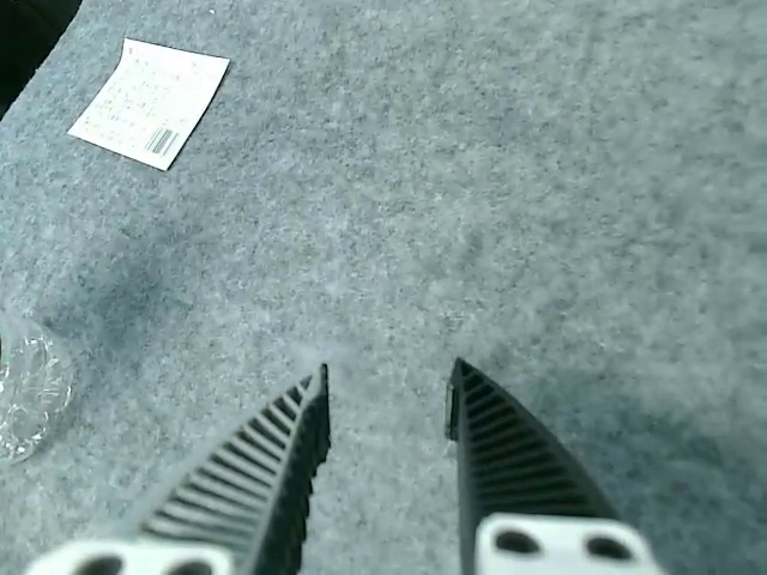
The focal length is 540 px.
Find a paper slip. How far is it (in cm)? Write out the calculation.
Position in the image: (150, 102)
Edges: (117, 152), (180, 50)
Size in pixels = sqrt((180 - 117)^2 + (152 - 50)^2) = 120 px
Physical size ≈ 6.3 cm
Depth = focal length * physical size / size in pixels = 540 * 6.3 / 120 = 28.4 cm
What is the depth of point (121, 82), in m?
0.297
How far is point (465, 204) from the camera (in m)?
0.193
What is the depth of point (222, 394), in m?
0.209
